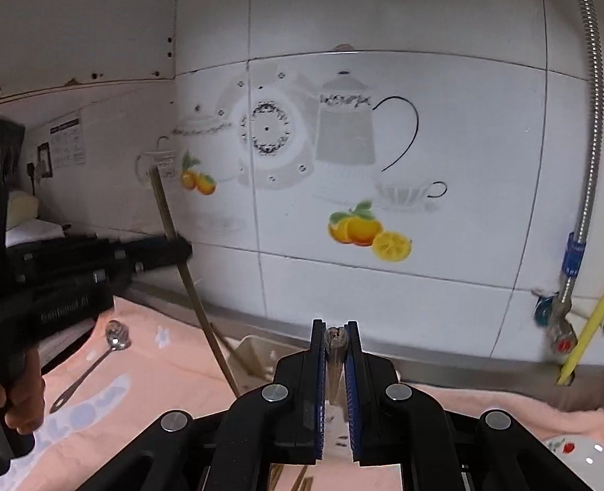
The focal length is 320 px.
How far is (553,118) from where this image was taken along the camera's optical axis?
232mm

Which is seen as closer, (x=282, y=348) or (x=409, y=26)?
(x=409, y=26)

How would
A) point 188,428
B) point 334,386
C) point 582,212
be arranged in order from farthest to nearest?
point 582,212
point 334,386
point 188,428

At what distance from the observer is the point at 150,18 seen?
1.009ft

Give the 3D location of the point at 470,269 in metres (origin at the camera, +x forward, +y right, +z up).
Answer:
(0.331, 0.190, -0.027)

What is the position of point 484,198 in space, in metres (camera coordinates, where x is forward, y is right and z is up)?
(0.295, 0.189, 0.049)

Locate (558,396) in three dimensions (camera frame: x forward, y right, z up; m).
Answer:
(0.308, 0.352, -0.212)

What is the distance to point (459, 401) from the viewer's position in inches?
14.29

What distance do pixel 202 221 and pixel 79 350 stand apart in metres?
0.426

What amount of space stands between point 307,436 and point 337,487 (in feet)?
1.200

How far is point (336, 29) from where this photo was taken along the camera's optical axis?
28.5 cm

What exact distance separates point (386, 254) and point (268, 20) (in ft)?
1.011

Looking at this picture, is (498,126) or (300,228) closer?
(498,126)

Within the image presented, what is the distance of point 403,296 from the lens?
0.379 meters

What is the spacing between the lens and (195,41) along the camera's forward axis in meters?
0.348

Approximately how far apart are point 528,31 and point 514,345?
1.230 feet

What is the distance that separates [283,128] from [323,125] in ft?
0.158

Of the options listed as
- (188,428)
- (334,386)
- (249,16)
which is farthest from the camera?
(249,16)

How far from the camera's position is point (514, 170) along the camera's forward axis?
0.888 ft

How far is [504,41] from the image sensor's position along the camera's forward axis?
223 millimetres

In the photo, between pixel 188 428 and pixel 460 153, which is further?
pixel 460 153

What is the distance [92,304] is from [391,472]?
0.396m

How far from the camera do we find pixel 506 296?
324 millimetres
